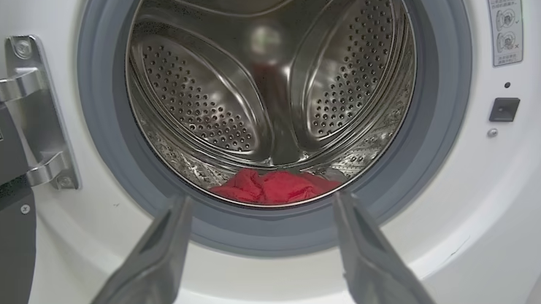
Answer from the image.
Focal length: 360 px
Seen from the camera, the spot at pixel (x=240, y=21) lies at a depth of 648 millimeters.
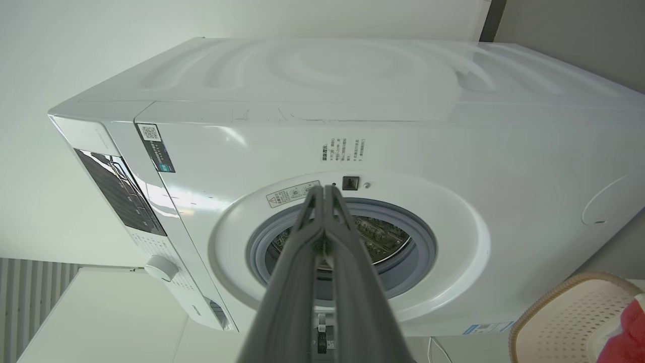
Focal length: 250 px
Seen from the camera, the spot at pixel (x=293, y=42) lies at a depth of 600 millimeters.
